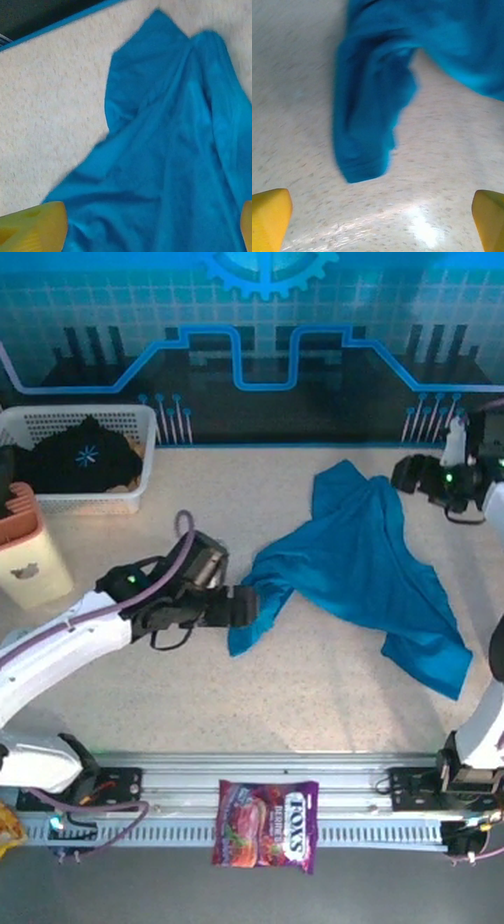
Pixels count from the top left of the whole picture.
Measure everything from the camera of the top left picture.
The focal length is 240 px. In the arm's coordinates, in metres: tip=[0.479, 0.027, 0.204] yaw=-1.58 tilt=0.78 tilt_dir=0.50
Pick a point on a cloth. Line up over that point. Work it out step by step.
Cloth: at (179, 160)
Where the gripper would land: (226, 188)
Offset right in the picture ≈ -0.055 m
Offset up in the picture ≈ 0.032 m
Picture right, in the arm's axes = (cos(yaw), sin(yaw)) = (cos(-1.58), sin(-1.58)) = (-0.009, -1.000)
Picture up, in the arm's axes = (-sin(yaw), cos(yaw)) = (1.000, -0.009)
Move = offset right · picture right + offset up · picture up = -0.055 · (-0.009, -1.000) + 0.032 · (1.000, -0.009) = (0.032, 0.055) m
Target = tip + move = (0.479, 0.027) + (0.032, 0.055) = (0.511, 0.082) m
Distance to move = √(0.032² + 0.055²) = 0.064 m
Lined up before moving (within 0.02 m)? 0.064 ≥ 0.02, so no
